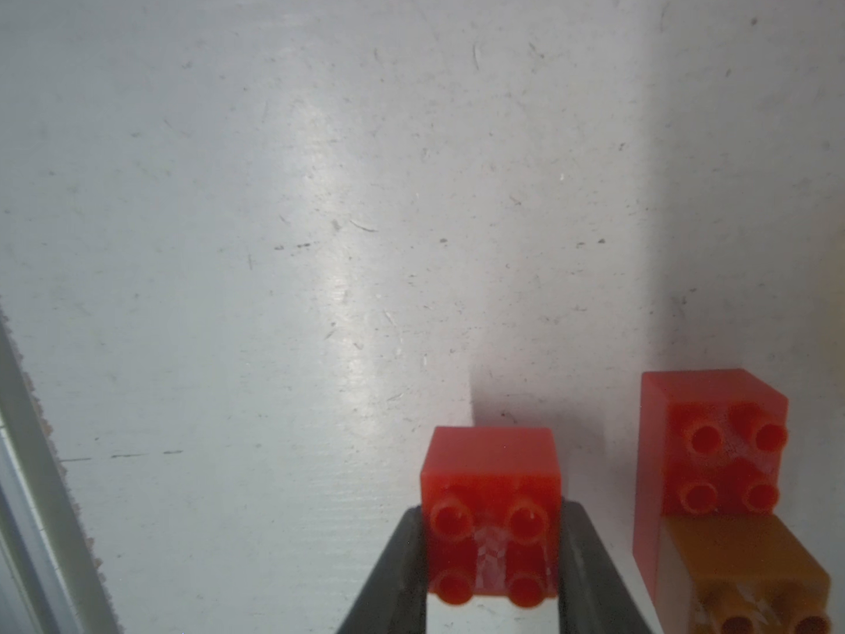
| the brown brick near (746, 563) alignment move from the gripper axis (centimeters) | right 6, down 0 |
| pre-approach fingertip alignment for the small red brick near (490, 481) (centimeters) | right 0, up 2 |
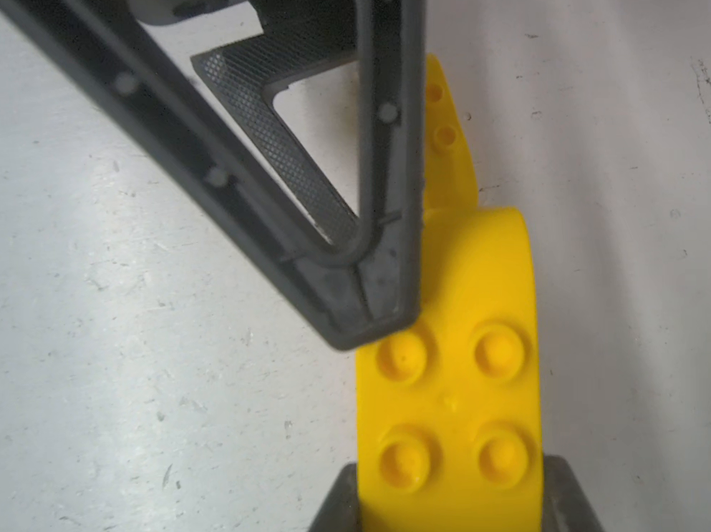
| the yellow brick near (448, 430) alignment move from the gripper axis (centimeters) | right 0, up 2 |
